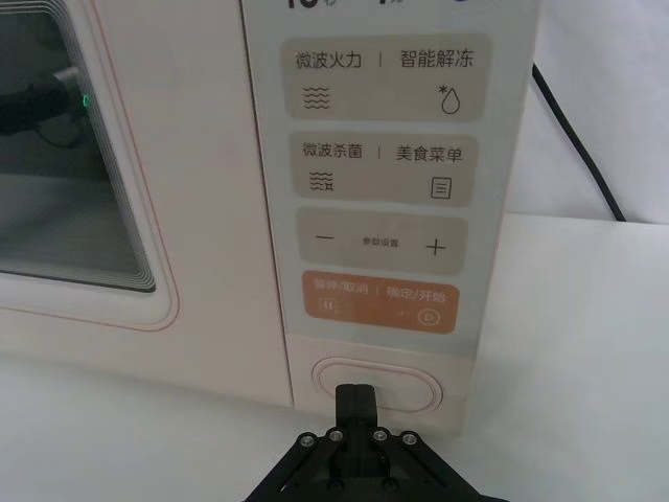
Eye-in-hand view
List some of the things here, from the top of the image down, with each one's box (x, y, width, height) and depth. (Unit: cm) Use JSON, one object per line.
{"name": "white microwave oven", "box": [0, 0, 538, 432], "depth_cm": 14.7}
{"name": "black cable", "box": [532, 65, 95, 157], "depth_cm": 35.2}

